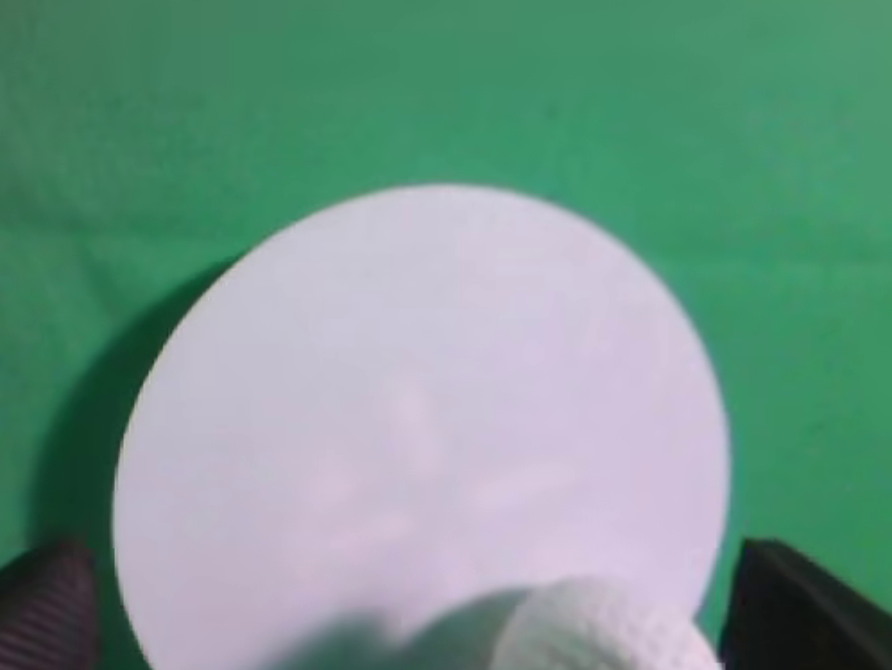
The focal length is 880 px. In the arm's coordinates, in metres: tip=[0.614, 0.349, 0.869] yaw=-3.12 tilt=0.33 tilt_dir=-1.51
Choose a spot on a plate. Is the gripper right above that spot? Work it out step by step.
Plate: pixel (402, 425)
Where the gripper would land: (417, 532)
Gap right in the picture ≈ -0.004 m
Gap up in the picture ≈ 0.020 m
Picture right, in the arm's axes = (cos(yaw), sin(yaw)) = (cos(-3.12), sin(-3.12)) = (-1.000, -0.022)
Picture up, in the arm's axes = (-sin(yaw), cos(yaw)) = (0.022, -1.000)
Move = gap right × picture right + gap up × picture up = -0.004 × (-1.000, -0.022) + 0.020 × (0.022, -1.000) = (0.004, -0.020) m
New position = tip + move = (0.614, 0.349) + (0.004, -0.020) = (0.618, 0.329) m
Distance to move = √(0.004² + (-0.020)²) = 0.02040 m
Lined up (within 0.02 m)? 0.02040 ≥ 0.02, so no
